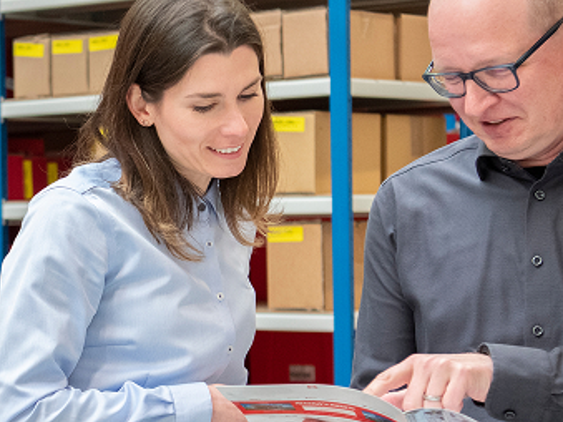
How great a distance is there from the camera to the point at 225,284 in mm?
1855

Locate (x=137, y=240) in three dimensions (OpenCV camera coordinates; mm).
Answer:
(-213, 43, 1707)

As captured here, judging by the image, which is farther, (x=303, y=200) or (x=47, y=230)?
(x=303, y=200)

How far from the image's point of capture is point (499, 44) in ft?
4.69

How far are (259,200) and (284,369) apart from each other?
2.36 metres

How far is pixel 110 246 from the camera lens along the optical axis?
1.69 m

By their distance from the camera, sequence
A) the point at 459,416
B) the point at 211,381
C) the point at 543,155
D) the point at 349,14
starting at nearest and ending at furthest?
the point at 459,416 < the point at 543,155 < the point at 211,381 < the point at 349,14

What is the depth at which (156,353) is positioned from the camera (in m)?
1.71

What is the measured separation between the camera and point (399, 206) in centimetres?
157

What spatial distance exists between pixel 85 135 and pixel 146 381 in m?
0.45

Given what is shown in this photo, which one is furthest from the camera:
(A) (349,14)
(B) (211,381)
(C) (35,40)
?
(C) (35,40)

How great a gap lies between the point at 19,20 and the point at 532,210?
362cm

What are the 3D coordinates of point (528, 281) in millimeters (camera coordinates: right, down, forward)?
(308, 88, 1417)

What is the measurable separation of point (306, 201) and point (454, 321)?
2.13 m

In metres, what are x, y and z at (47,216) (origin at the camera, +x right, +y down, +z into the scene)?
(-0.33, 0.01, 1.66)

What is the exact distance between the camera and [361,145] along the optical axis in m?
3.66

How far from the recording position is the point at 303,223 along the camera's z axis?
3652mm

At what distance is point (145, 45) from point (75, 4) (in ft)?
8.44

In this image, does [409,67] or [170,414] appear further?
[409,67]

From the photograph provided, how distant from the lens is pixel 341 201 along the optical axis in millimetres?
3539

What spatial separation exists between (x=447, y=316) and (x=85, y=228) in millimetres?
543

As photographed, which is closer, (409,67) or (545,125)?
(545,125)

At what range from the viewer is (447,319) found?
1466 millimetres
